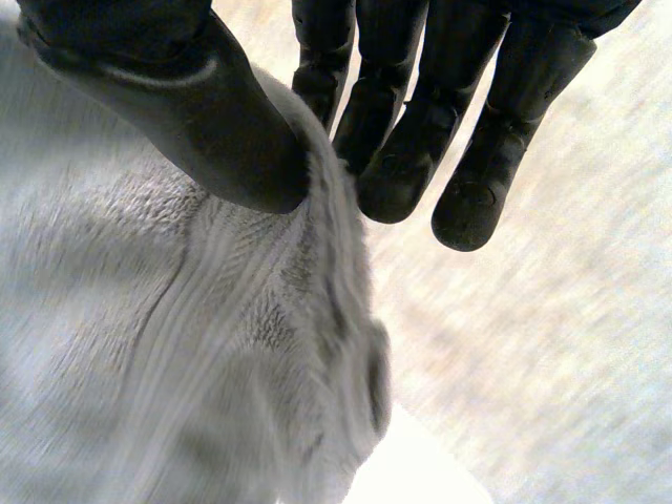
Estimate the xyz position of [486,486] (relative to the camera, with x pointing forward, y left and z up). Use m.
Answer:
(0.682, -0.257, -0.397)

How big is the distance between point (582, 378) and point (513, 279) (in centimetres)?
17.2

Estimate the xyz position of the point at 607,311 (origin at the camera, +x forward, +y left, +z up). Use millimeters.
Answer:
(587, -394, -90)

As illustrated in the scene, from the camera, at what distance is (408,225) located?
0.703 metres

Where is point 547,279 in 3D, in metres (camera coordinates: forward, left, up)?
(0.618, -0.323, -0.047)

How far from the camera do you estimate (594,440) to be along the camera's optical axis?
607mm

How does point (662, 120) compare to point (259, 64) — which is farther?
point (259, 64)

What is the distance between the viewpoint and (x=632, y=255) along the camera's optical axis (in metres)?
0.569

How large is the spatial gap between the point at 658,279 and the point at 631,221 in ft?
0.284

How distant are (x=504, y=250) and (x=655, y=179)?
21.4 cm

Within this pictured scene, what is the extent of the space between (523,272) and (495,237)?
0.067 metres

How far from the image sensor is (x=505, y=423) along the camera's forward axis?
66.1cm

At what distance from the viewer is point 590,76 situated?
57.8 centimetres

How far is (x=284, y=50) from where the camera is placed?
775 mm

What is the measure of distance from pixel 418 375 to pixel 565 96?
0.494 meters

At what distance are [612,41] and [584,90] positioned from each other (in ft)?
0.225

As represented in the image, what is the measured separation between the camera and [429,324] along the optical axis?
70.2 centimetres

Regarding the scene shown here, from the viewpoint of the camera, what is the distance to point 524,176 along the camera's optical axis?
62.3cm

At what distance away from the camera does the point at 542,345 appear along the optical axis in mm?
628
